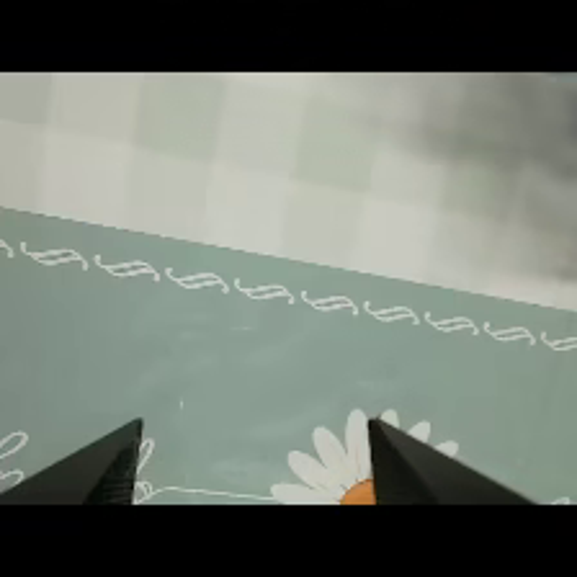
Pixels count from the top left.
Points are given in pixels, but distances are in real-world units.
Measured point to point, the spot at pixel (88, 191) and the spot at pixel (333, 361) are 0.153 m apart.
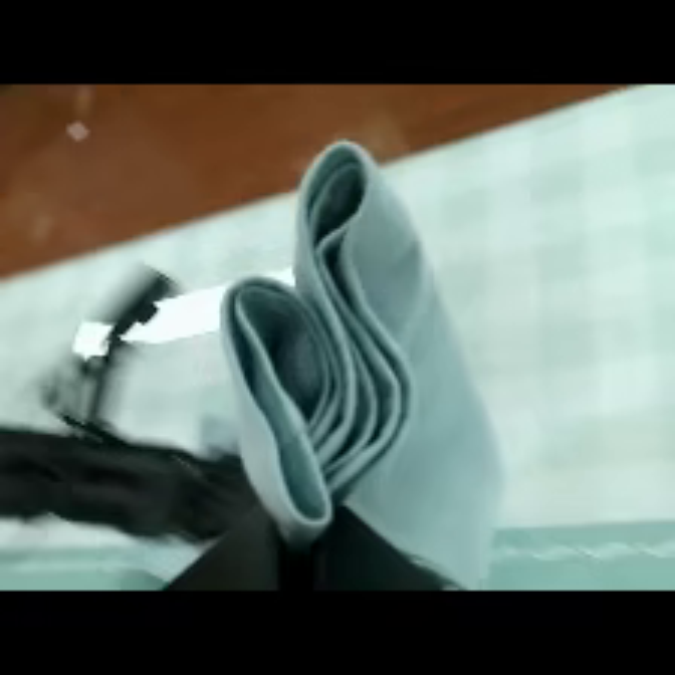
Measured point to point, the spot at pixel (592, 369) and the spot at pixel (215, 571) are 0.418 m apart.
